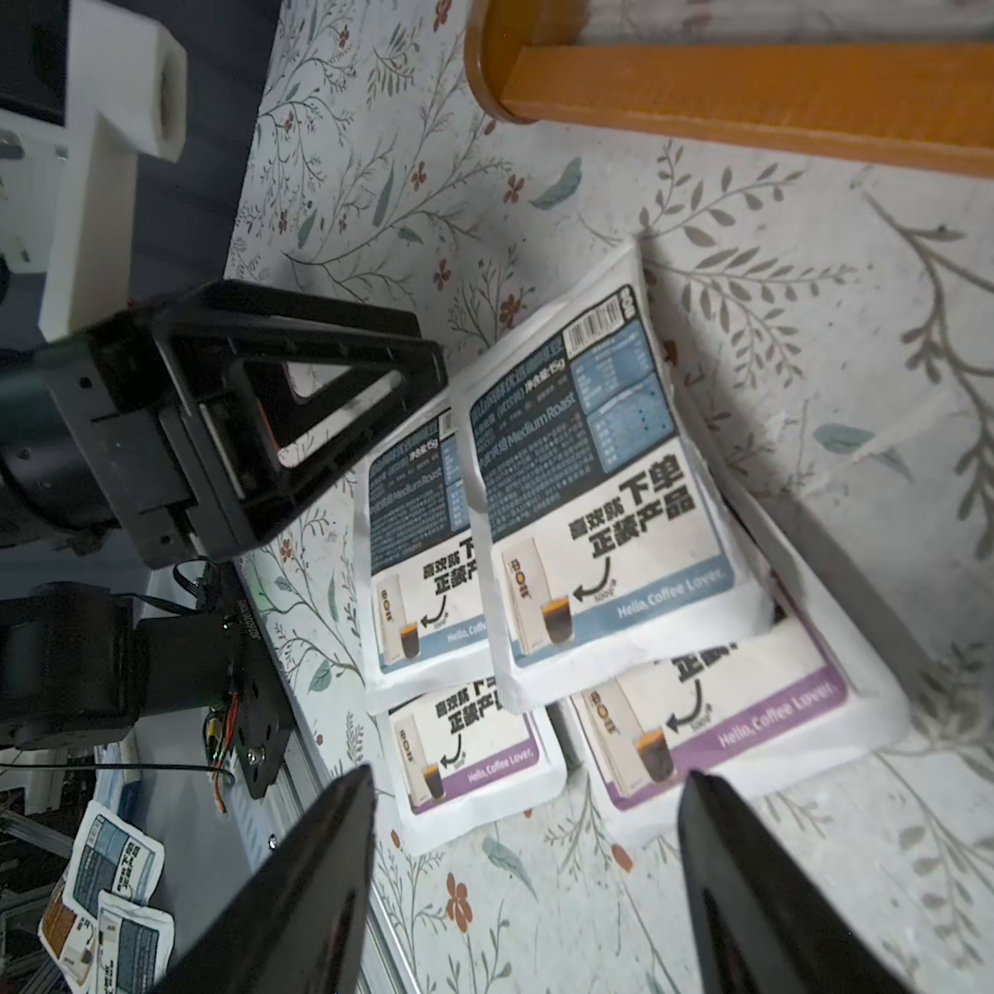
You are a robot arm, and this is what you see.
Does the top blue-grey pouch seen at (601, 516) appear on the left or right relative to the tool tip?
right

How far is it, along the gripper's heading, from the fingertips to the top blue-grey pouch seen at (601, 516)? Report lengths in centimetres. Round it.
8 centimetres

